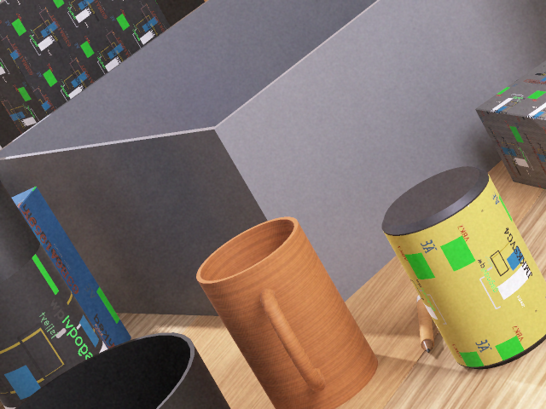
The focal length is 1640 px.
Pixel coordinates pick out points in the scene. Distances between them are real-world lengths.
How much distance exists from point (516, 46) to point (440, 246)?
0.41 meters

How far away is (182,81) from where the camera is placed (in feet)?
5.35

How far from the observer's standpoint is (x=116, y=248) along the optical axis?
1416 millimetres

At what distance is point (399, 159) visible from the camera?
50.28 inches

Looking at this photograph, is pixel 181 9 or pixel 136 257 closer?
pixel 136 257

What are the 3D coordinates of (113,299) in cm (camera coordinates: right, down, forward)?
(-14.5, 8.6, 148.5)

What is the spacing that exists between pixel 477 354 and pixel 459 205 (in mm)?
100

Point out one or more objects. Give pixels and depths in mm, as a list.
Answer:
- pen (425, 326): 1106 mm

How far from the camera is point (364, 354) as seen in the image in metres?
1.10

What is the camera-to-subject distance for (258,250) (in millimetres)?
1129

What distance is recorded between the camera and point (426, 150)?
4.241 feet

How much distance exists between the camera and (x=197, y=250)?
1.31 m

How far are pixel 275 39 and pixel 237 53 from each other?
2.00 inches

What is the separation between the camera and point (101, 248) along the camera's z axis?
1438 mm

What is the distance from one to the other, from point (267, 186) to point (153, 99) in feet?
1.41

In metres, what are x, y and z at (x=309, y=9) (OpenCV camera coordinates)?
(0.038, -0.205, 1.723)

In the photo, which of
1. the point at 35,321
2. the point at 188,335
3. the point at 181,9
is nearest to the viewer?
the point at 35,321

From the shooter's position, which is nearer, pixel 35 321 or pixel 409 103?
pixel 35 321
